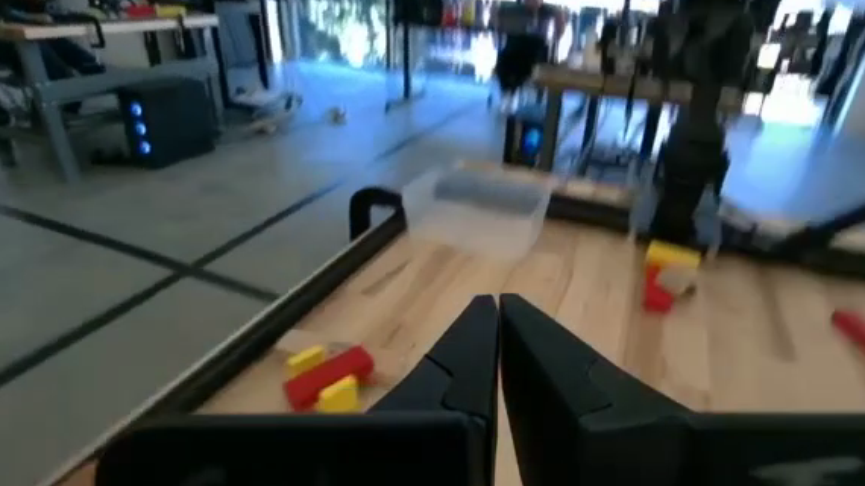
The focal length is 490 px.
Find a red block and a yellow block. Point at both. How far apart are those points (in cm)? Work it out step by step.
Red block: at (352, 362), depth ≈ 42.9 cm
Yellow block: at (340, 395), depth ≈ 40.3 cm
Difference across the image ≈ 2.1 cm
Depth difference = 42.9 - 40.3 = 2.6 cm
Distance = √(difference across the image² + depth difference²) = √(2.1² + 2.6²) = 3.3 cm
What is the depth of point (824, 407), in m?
0.44
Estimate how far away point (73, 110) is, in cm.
320.5
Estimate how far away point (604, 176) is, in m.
2.86
